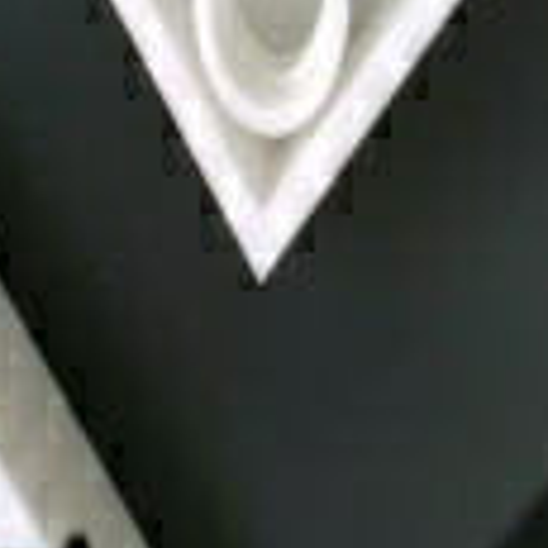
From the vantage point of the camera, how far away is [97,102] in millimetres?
191

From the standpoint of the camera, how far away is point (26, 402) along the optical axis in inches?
7.66

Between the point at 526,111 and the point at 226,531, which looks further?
the point at 226,531

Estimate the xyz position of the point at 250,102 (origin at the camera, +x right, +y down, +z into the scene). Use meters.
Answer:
(-0.005, -0.020, 0.159)

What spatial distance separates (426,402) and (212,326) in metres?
0.058

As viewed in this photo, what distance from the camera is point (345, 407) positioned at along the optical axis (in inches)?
7.96

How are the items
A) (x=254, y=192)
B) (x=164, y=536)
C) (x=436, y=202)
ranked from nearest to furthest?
(x=254, y=192)
(x=436, y=202)
(x=164, y=536)

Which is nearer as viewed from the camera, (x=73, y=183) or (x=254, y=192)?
(x=254, y=192)

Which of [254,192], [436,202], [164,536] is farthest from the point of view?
[164,536]

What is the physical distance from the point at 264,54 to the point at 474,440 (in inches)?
3.23

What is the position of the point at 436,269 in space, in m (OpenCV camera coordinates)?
(0.042, -0.001, 0.192)

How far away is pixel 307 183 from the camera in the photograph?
16.3 cm

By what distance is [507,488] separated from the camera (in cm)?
20.3

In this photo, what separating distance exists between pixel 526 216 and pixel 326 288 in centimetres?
5.3

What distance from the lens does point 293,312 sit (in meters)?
0.198

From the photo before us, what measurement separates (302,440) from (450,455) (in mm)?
40

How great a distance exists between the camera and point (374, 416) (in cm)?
20.2

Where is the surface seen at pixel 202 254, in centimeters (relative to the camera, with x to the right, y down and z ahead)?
(-1.8, -0.3, 19.7)

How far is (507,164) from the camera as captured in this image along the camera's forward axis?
185 mm

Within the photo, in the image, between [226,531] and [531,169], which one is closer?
[531,169]

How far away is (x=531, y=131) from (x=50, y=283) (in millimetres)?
125

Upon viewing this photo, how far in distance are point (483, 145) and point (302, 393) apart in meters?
0.060

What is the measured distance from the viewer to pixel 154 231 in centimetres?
19.6
